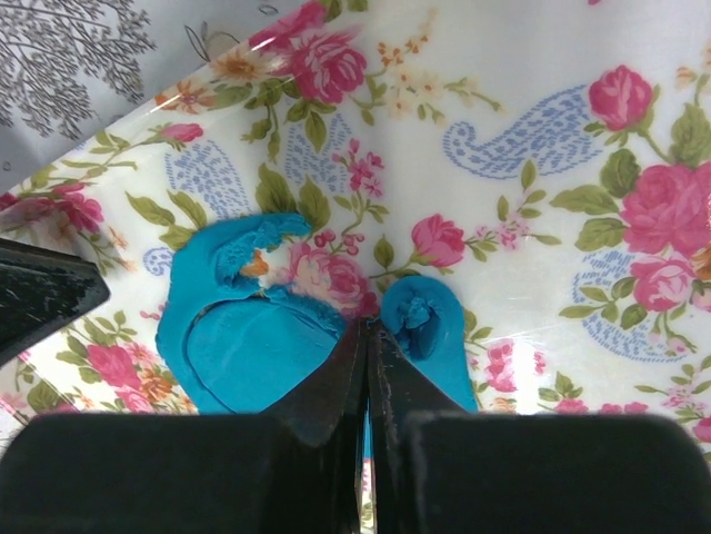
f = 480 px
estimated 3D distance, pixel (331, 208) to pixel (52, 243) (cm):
10.4
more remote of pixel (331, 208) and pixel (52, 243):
pixel (52, 243)
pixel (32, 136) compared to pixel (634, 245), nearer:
pixel (634, 245)
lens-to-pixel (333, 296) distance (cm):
15.0
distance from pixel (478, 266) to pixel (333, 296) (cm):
4.5
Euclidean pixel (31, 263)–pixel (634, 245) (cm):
16.6
